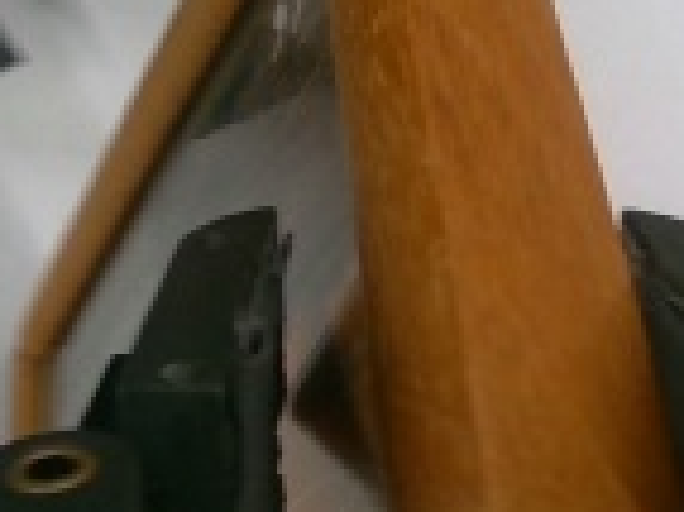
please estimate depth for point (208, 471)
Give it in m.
0.076
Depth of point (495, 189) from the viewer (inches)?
3.4
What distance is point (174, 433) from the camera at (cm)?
7.6
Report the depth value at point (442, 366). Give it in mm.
77
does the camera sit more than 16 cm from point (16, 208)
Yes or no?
yes
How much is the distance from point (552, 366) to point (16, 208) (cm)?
21.5
